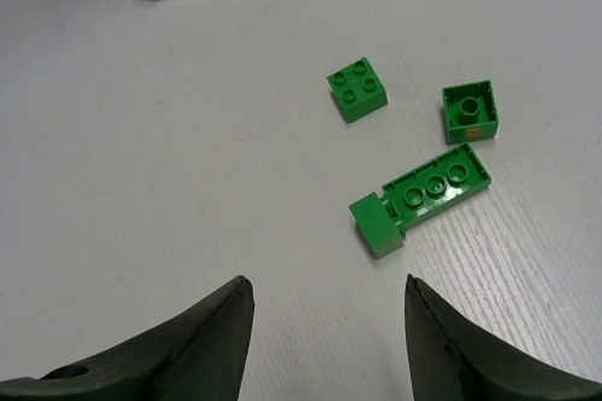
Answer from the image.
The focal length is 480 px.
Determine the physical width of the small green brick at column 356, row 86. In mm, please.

~33mm

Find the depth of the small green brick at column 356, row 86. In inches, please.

~13.0in

